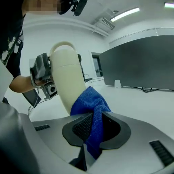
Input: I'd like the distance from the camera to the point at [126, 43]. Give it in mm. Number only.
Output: 155
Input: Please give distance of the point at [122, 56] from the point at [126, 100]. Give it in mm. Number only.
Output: 224
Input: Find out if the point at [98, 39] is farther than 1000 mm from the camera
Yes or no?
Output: yes
